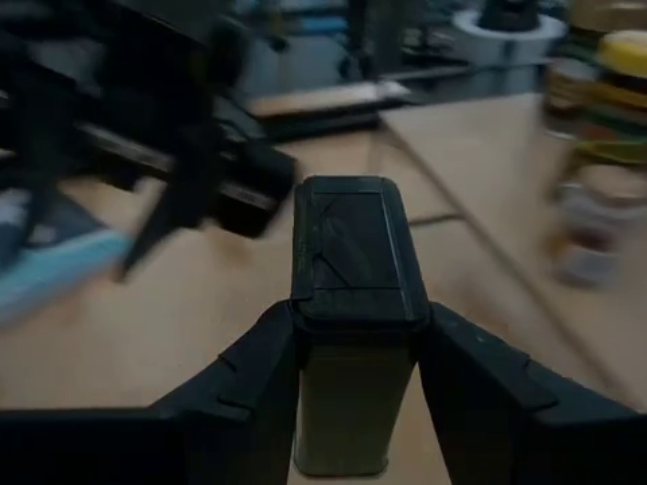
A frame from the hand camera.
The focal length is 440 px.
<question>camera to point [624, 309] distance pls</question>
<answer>23.2 cm</answer>
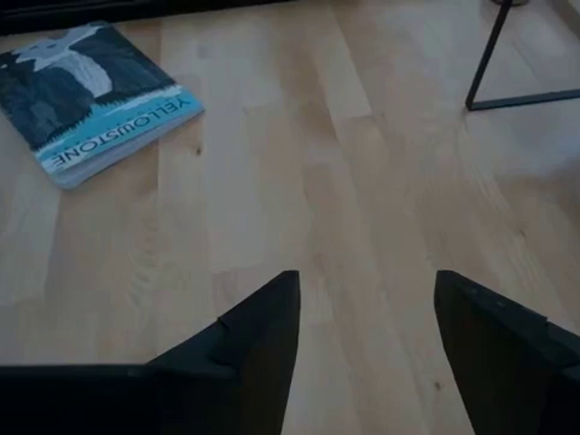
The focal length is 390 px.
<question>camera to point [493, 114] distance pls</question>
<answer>38.5 cm</answer>
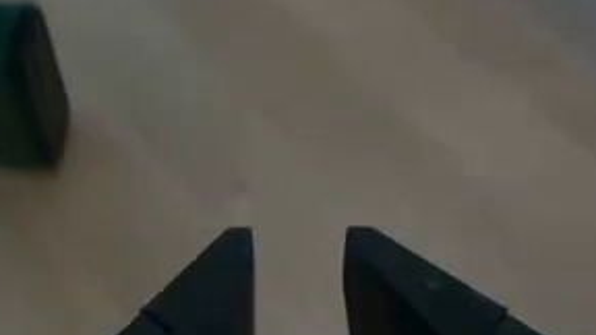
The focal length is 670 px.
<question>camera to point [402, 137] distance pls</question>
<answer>25.8 cm</answer>
